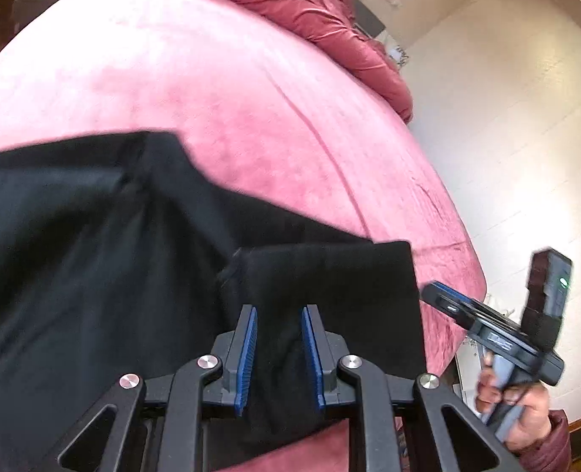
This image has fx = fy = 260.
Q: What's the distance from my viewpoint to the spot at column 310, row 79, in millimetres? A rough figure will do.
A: 572 millimetres
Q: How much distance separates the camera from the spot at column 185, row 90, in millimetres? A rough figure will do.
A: 263 millimetres
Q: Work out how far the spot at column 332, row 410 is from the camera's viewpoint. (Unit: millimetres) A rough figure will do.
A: 64 millimetres
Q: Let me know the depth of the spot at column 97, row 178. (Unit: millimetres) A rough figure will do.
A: 150 millimetres
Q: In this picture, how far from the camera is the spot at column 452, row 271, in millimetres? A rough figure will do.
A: 638 millimetres
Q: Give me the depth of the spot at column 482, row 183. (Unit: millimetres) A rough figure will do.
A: 1463 millimetres
